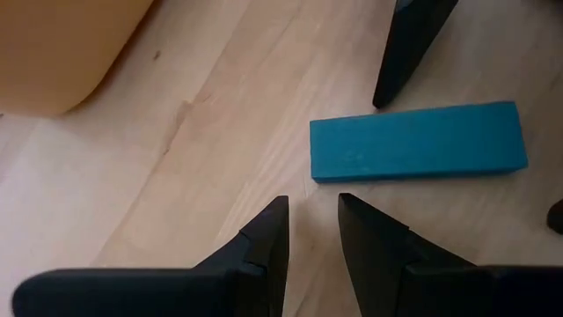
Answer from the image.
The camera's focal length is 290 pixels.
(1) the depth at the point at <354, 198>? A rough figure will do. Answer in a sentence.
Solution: It's roughly 10 cm from the lens.
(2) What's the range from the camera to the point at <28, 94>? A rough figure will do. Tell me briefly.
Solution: Close to 13 cm.
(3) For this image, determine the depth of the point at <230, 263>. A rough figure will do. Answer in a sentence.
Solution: The point at <230, 263> sits about 6 cm away.
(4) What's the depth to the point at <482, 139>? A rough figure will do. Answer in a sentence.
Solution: The depth is 10 cm.
